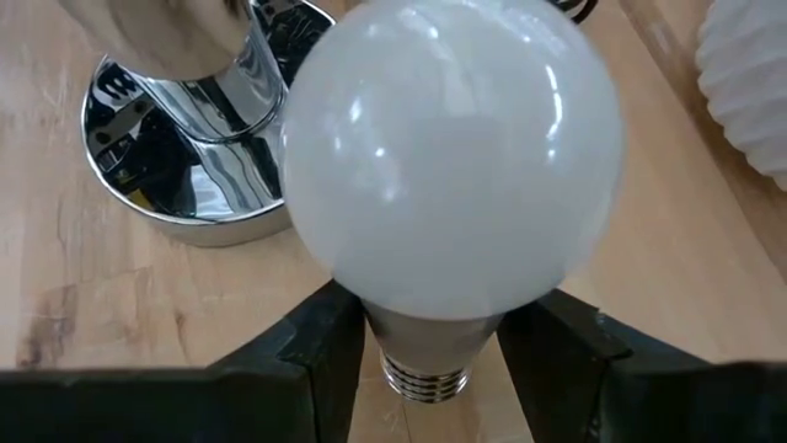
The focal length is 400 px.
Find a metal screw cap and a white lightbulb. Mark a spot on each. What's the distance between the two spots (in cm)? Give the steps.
Metal screw cap: at (423, 382), depth ≈ 10.3 cm
White lightbulb: at (449, 160), depth ≈ 5.5 cm
Gap across the image ≈ 5.0 cm
Depth gap = 10.3 - 5.5 = 4.8 cm
Distance = √(gap across the image² + depth gap²) = √(5.0² + 4.8²) = 6.9 cm
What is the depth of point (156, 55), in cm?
9.8
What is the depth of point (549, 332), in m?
0.076
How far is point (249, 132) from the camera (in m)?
0.130
